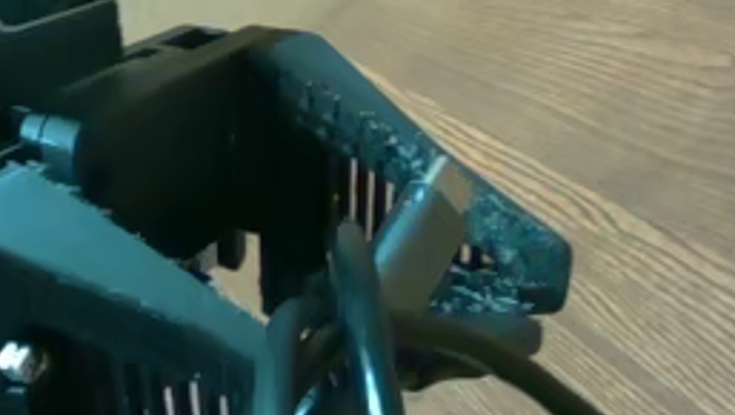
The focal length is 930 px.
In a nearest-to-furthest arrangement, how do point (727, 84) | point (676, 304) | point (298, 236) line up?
point (298, 236), point (676, 304), point (727, 84)

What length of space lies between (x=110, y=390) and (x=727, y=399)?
37.2 centimetres

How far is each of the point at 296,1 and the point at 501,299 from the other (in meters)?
0.84

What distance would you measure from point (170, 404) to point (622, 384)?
381 millimetres

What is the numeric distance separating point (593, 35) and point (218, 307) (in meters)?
0.62

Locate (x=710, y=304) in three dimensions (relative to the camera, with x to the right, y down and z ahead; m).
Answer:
(0.172, 0.050, 0.489)

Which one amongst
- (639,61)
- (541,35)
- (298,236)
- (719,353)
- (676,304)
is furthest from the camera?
(541,35)

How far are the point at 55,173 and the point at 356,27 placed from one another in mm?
808

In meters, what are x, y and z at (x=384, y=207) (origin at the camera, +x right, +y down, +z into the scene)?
(0.003, 0.000, 0.193)

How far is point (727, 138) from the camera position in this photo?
1.849ft

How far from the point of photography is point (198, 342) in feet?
0.42

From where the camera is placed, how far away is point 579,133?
2.096ft

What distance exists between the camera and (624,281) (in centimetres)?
53.0

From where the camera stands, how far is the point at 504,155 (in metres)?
0.67

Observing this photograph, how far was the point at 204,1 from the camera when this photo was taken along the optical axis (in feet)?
3.10

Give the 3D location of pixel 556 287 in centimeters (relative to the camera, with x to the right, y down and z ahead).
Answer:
(3.5, 1.5, 17.9)

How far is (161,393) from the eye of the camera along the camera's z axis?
0.464 ft

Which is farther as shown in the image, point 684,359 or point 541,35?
point 541,35

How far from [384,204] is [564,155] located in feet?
1.51

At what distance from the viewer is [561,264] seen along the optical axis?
0.18 m

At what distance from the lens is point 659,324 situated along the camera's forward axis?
1.634 ft

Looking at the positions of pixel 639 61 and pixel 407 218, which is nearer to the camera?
pixel 407 218

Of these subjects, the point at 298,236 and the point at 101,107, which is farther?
the point at 298,236
